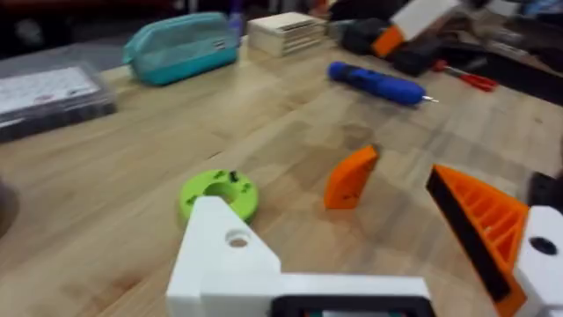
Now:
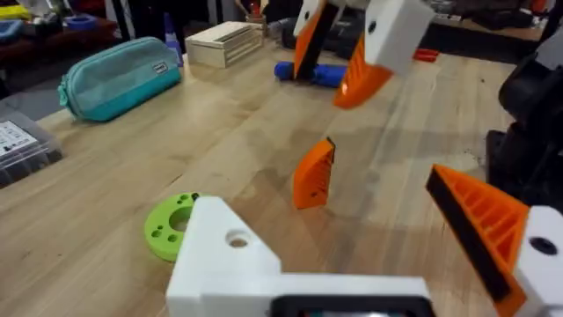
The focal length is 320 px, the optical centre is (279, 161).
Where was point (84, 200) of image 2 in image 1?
[130, 155]
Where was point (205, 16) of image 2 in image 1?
[265, 2]
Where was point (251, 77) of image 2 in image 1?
[302, 71]
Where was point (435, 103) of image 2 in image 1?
[484, 134]
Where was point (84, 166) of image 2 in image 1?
[135, 124]
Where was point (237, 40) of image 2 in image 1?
[297, 32]
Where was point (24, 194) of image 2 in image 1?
[78, 137]
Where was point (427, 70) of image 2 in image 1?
[482, 100]
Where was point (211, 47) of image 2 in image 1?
[272, 34]
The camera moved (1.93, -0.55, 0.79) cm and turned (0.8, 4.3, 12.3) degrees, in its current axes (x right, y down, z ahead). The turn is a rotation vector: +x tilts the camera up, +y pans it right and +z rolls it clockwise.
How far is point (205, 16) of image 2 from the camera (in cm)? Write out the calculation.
Same point in image 1: (265, 2)
Lens distortion: small
With the camera's turn undone = (265, 2) rotated by (-0.8, -4.3, -12.3) degrees = (208, 15)
Parallax in x = 208 − 205 = 3 px, too small to triangulate
Depth by eye ≈ 235.4 cm
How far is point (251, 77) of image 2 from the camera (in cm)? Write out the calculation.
Same point in image 1: (302, 71)
Lens distortion: small
With the camera's turn undone = (302, 71) rotated by (-0.8, -4.3, -12.3) degrees = (259, 76)
Parallax in x = 259 − 251 = 8 px, too small to triangulate
Depth by eye ≈ 71.5 cm
